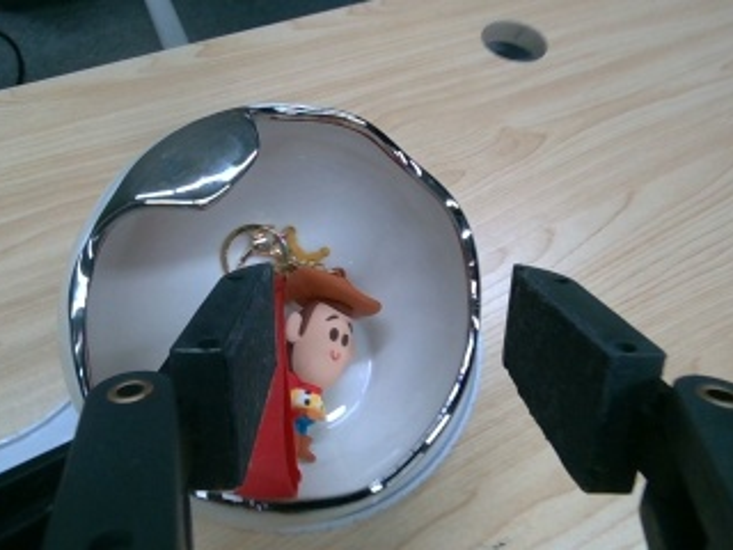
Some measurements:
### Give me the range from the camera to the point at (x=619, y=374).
It's 0.074 meters away.

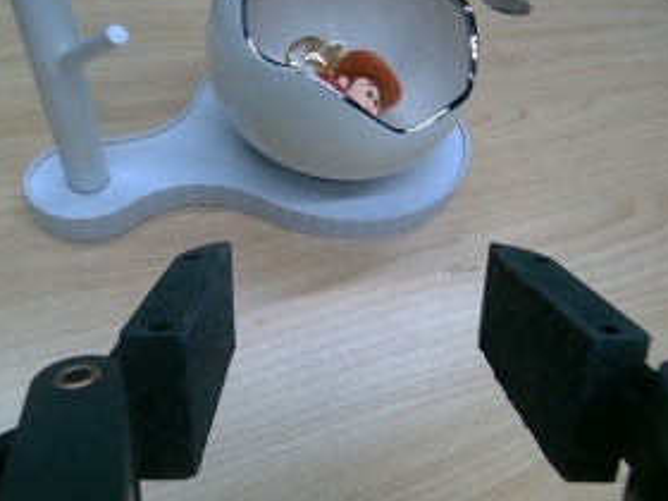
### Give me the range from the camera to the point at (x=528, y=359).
It's 0.090 meters away.

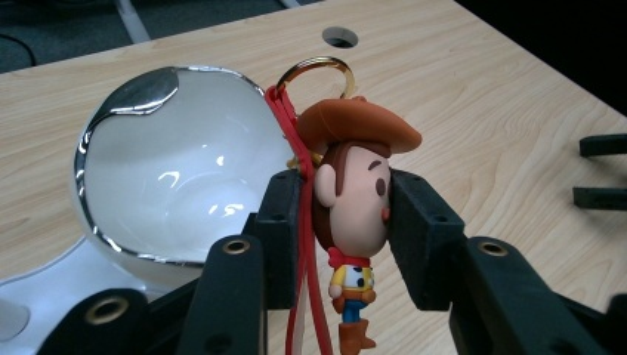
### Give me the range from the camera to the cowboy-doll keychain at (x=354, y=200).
It's 0.094 meters away.

